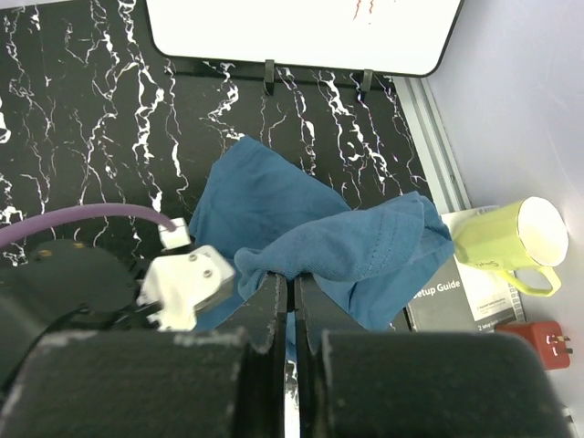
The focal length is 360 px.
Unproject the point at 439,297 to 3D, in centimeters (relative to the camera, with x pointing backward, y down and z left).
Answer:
(-48.1, 10.0, -19.4)

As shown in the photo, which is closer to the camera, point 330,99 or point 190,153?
point 190,153

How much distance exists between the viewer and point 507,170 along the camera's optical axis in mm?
482

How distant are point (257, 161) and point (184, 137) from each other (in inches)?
4.45

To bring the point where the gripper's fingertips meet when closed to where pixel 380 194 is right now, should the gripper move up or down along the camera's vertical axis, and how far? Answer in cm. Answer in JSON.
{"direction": "up", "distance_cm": 6.0}

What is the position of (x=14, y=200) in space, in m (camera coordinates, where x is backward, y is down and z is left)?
(-0.471, -0.030, 0.375)

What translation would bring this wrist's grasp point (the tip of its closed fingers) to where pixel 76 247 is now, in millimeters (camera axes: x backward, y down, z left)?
(-71, -4, 134)

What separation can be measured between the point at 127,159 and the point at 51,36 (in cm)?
22.8

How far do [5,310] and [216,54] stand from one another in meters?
0.45

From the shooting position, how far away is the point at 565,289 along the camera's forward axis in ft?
1.44

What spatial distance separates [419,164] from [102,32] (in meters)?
0.52

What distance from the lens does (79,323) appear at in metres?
0.18

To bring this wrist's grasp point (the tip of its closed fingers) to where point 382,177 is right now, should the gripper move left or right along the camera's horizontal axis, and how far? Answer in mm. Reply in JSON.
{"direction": "right", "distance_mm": 129}

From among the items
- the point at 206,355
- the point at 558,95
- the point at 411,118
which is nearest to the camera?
the point at 206,355

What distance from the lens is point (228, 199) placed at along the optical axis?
495 mm

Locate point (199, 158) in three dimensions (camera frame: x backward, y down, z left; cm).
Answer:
(-50.5, -9.1, 13.6)

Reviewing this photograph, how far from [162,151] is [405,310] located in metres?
0.40

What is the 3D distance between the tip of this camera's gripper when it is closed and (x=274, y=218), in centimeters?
34.2

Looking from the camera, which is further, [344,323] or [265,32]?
[265,32]

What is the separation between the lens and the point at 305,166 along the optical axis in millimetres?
516

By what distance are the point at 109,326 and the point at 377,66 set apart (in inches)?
19.33

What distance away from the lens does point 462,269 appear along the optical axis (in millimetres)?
496

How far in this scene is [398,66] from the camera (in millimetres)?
524

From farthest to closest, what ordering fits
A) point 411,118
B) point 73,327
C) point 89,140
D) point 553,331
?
1. point 411,118
2. point 89,140
3. point 553,331
4. point 73,327

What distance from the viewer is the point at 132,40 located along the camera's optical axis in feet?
1.75

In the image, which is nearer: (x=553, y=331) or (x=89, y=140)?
(x=553, y=331)

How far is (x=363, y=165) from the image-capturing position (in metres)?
0.52
